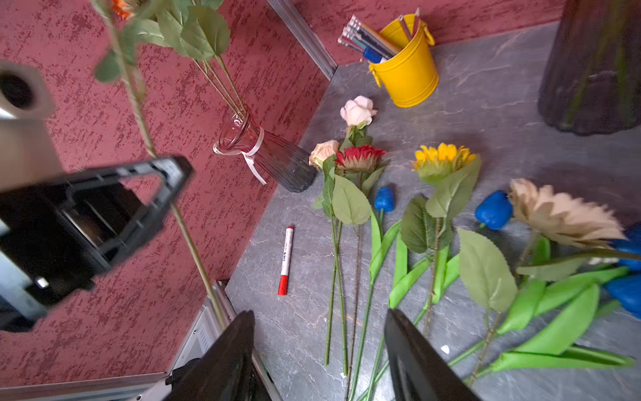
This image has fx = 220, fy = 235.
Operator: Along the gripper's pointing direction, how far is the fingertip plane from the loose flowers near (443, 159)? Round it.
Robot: The fingertips would draw level with the loose flowers near (443, 159) after a forward move of 9 in.
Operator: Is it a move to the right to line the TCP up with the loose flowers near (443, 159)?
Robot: Yep.
